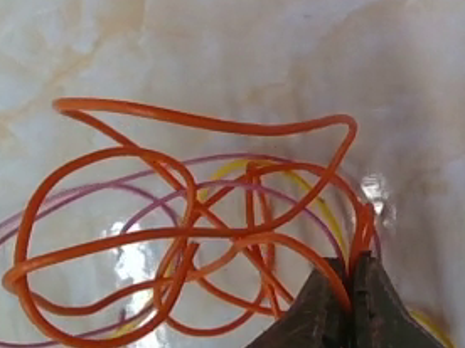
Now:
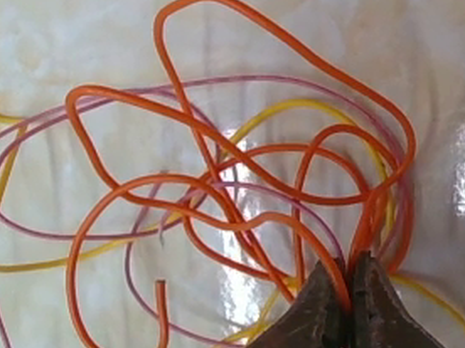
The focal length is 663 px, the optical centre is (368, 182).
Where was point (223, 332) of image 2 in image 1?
out of view
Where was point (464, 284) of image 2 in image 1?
out of view
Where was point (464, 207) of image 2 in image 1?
hidden
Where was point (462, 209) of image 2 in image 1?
hidden
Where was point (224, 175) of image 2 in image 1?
moved
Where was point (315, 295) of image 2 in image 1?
on the gripper
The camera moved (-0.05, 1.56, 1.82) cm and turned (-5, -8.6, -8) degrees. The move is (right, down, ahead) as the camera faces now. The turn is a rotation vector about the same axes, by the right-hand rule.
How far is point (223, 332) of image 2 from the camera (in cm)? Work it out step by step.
Same point in image 1: out of view, so can't triangulate
Depth ≈ 18.0 cm
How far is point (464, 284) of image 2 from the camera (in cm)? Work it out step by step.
Same point in image 1: out of view, so can't triangulate
Depth ≈ 15.7 cm
